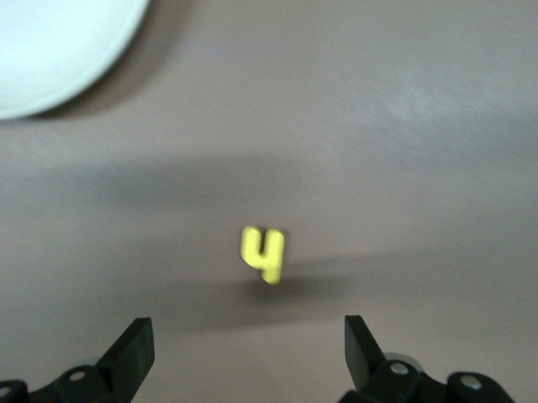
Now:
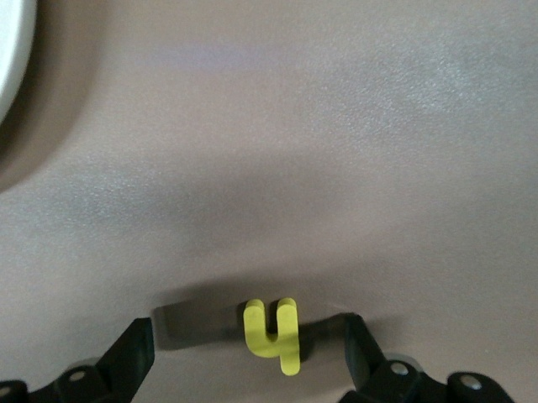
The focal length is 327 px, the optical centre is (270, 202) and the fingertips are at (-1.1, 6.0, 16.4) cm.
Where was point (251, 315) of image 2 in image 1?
[249, 234]
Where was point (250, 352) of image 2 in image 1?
[243, 262]
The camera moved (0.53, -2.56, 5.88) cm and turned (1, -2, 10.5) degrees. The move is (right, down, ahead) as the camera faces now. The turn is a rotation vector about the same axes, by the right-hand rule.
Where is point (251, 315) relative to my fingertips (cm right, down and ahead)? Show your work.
In image 1: (249, 234)
Lens distortion: small
Corrected for the turn = (249, 234) rotated by (-1, 2, -10.5) degrees = (267, 242)
Disparity in y = 242 - 315 = -73 px
Pixels from centre = 242 - 202 = 40 px
Depth = (focal length × move down - pixels from centre × move ahead) / disparity = (327 × (-2.56) - 40 × 5.88) / (-73) = (-837.12 - 235.2) / (-73) = -1072.32 / (-73) = 14.7 cm
Right of the camera = (x - centre x) × depth / focal length = (251 - 270) × 14.7 / 327 = -0.9 cm
Down from the camera = (y - centre y) × depth / focal length = (315 - 202) × 14.7 / 327 = 5.1 cm
Offset = (right, down, depth) - fingertips = (-0.9, 5.1, 14.7) - (-1.1, 6.0, 16.4) = (0.2, -0.9, -1.7) cm
If I closed now, would that point be between the fingertips? maybe
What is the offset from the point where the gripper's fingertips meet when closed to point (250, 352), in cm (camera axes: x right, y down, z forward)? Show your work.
In image 1: (243, 262)
Lens distortion: small
Corrected for the turn = (243, 262) rotated by (-1, 2, -10.5) degrees = (266, 271)
Disparity in y = 271 - 352 = -81 px
Pixels from centre = 271 - 202 = 69 px
Depth = (focal length × move down - pixels from centre × move ahead) / disparity = (327 × (-2.56) - 69 × 5.88) / (-81) = (-837.12 - 405.72) / (-81) = -1242.84 / (-81) = 15.3 cm
Right of the camera = (x - centre x) × depth / focal length = (250 - 270) × 15.3 / 327 = -0.9 cm
Down from the camera = (y - centre y) × depth / focal length = (352 - 202) × 15.3 / 327 = 7.0 cm
Offset = (right, down, depth) - fingertips = (-0.9, 7.0, 15.3) - (-1.1, 6.0, 16.4) = (0.2, 1.0, -1.1) cm
If I closed now, would that point be between the fingertips? yes
